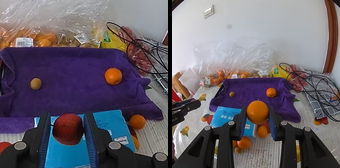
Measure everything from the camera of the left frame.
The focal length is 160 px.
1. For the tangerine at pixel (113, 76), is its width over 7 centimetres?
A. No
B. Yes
A
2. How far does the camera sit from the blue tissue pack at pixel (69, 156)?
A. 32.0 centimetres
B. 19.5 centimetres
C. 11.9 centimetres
B
